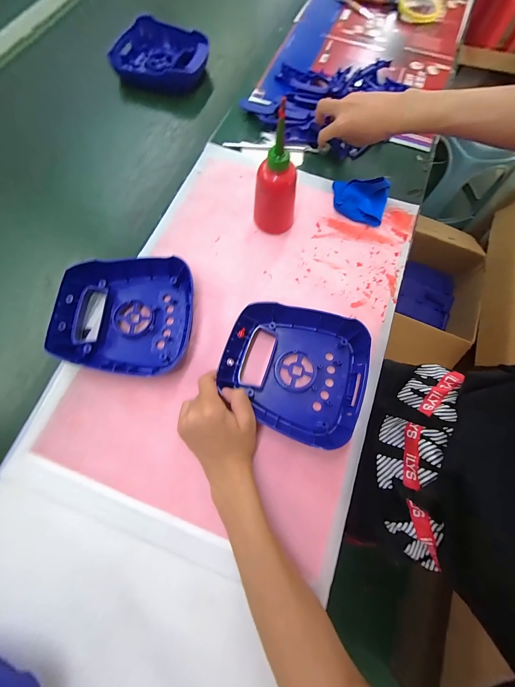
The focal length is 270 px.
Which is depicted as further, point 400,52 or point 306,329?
point 400,52

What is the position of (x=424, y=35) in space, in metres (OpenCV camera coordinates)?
(0.399, -0.738, 0.622)

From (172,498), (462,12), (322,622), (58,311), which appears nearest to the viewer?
(322,622)

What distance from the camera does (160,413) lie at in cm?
35.2

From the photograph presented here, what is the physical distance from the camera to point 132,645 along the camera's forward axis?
284 mm

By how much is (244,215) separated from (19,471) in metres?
0.478

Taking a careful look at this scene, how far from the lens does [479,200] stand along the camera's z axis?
4.307 ft

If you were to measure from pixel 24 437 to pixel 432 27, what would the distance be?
1194mm

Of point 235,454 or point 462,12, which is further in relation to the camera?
point 462,12

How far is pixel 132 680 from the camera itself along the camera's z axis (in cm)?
27.2

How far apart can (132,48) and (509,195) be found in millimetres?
1493

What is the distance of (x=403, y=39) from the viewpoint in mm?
616

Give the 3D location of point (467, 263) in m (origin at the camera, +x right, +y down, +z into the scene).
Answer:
(0.808, -0.310, 1.011)

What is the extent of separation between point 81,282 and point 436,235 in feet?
3.855

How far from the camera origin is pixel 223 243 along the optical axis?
0.432 metres

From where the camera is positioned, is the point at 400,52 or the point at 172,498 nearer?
the point at 172,498

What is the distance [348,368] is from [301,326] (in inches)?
3.46

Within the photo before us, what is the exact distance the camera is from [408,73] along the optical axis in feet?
1.921

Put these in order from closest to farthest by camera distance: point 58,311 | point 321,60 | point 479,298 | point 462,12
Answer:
point 58,311 → point 321,60 → point 462,12 → point 479,298

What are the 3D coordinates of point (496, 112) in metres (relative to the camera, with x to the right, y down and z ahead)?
(0.298, -0.289, 0.325)

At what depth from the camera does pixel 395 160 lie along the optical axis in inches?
19.96

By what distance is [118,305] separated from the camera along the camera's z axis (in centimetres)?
38.0

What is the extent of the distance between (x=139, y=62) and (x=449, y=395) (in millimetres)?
896
